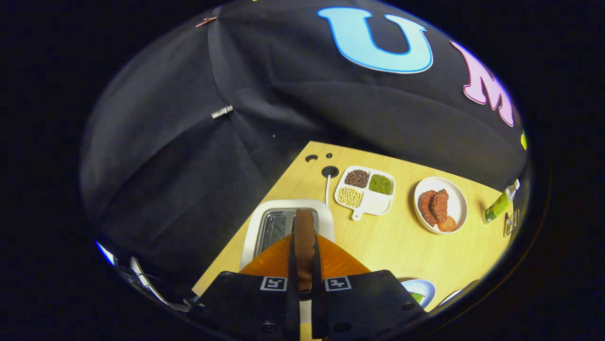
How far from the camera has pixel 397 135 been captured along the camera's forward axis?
45.3cm

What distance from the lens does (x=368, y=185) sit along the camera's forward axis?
41.9cm

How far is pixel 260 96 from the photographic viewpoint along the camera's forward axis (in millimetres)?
546

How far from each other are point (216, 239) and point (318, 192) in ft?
2.106

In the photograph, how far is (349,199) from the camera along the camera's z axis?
0.400m

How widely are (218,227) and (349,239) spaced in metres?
0.662

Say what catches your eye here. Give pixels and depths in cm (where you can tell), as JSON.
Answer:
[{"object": "white plate", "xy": [453, 199]}, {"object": "toaster", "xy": [264, 227], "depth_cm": 20.9}, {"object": "green bottle", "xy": [498, 206]}, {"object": "wooden table", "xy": [392, 237], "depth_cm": 30.6}]

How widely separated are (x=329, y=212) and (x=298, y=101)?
0.501m

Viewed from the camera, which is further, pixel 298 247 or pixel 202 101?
pixel 202 101

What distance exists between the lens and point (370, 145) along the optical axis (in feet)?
1.781

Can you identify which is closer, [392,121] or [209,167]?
[392,121]

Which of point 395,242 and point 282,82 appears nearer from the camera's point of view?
point 395,242

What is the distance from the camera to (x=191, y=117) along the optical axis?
433mm

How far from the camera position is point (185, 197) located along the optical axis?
50.0 cm

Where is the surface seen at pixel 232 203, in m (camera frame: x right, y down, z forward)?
(-0.386, 0.160, 0.722)

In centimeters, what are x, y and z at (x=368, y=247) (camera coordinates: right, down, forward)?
(14.1, 18.6, 30.1)

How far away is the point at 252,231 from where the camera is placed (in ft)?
0.667

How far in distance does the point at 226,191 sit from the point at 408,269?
0.785m
